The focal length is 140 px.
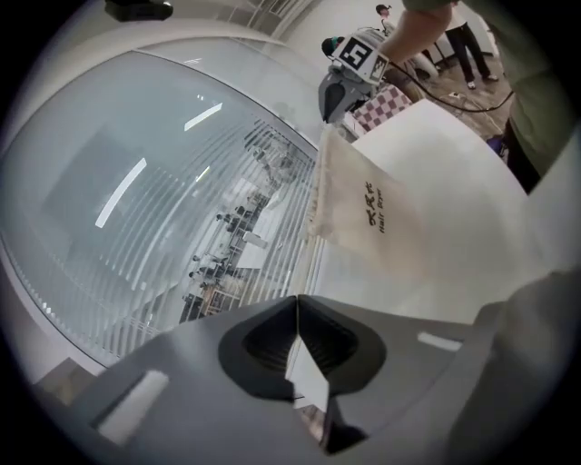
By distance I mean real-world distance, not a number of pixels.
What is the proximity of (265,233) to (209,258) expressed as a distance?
0.176 meters

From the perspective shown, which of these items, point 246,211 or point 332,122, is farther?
point 246,211

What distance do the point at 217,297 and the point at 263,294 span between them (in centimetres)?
12.6

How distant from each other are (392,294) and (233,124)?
0.738 metres

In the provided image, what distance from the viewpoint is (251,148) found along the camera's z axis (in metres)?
0.453

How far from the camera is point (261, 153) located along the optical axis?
475 millimetres

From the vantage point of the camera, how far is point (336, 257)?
17.42 inches

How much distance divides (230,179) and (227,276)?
28.9 cm

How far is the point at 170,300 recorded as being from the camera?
237 mm

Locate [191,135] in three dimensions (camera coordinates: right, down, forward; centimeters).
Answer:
(-32.7, -31.7, 33.5)

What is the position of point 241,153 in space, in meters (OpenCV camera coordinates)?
(-0.172, -0.276, 0.429)

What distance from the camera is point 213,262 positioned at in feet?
1.048

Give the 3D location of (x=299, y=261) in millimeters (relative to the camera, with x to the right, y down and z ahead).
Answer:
(28, 98, 458)

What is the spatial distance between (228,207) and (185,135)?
0.294 meters

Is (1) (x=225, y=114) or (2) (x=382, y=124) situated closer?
(1) (x=225, y=114)

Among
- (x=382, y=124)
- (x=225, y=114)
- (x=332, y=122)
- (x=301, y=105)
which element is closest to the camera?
(x=332, y=122)

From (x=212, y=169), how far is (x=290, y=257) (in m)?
0.374

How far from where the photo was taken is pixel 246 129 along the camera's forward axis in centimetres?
45.6

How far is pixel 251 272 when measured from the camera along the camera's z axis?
367 millimetres

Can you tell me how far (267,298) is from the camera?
369mm

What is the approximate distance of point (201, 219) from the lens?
0.326 meters

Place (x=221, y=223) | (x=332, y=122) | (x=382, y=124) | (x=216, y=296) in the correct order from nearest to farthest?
1. (x=332, y=122)
2. (x=216, y=296)
3. (x=221, y=223)
4. (x=382, y=124)
